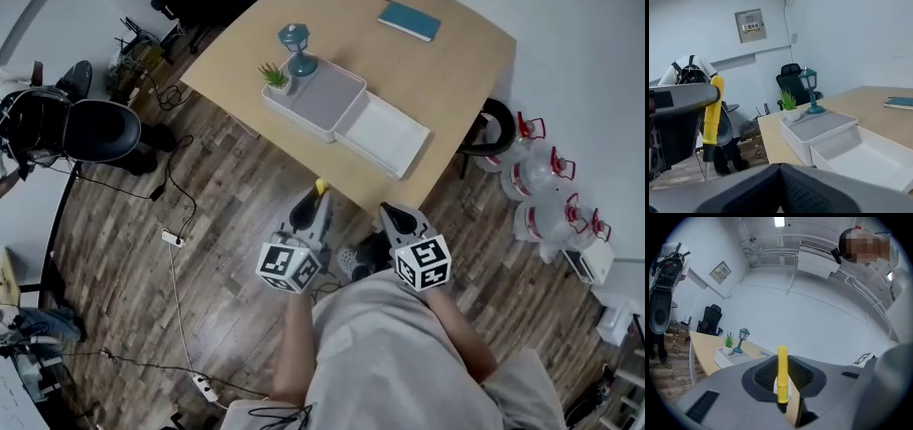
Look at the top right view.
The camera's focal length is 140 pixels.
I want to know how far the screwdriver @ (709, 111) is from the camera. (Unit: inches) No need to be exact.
7 in
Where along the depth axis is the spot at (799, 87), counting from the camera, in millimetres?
2350 mm
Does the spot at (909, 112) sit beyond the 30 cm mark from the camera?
yes
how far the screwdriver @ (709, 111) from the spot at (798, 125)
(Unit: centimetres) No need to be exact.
37 cm
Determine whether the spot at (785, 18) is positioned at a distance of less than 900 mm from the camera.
no
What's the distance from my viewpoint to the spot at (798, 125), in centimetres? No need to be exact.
50 cm
